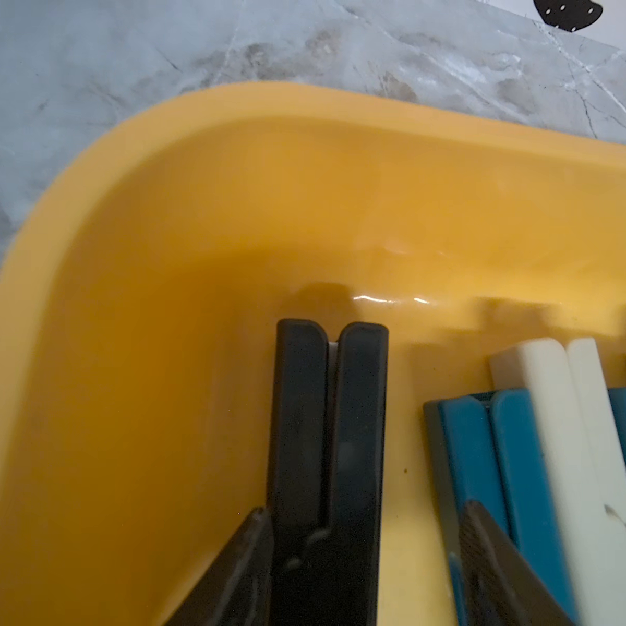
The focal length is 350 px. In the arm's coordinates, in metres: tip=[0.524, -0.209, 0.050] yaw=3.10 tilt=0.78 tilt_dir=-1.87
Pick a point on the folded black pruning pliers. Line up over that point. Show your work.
Folded black pruning pliers: at (327, 434)
Where the gripper would land: (359, 524)
Gap right in the picture: about -0.010 m
Gap up in the picture: about 0.022 m
Picture right, in the arm's axes = (cos(yaw), sin(yaw)) = (cos(3.10), sin(3.10)) = (-0.999, 0.042)
Picture up, in the arm's axes = (-sin(yaw), cos(yaw)) = (-0.042, -0.999)
Move = gap right * picture right + gap up * picture up = -0.010 * (-0.999, 0.042) + 0.022 * (-0.042, -0.999) = (0.009, -0.022) m
Goal = tip + move = (0.524, -0.209) + (0.009, -0.022) = (0.533, -0.231) m
Length of the move = sqrt(0.009^2 + (-0.022)^2) = 0.024 m
Lined up before moving (within 0.02 m)? 0.024 >= 0.02, so no
